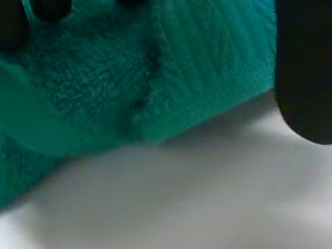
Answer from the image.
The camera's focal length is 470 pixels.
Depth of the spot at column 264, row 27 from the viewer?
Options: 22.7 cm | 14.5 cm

14.5 cm

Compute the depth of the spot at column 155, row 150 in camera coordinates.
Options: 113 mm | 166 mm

166 mm

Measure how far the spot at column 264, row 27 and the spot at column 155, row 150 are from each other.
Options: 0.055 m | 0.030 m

0.055 m

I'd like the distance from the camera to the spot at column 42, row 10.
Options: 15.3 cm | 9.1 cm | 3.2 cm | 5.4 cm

15.3 cm

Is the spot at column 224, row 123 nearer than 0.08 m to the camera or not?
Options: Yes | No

No

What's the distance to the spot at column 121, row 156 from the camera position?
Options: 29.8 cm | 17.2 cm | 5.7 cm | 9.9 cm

17.2 cm

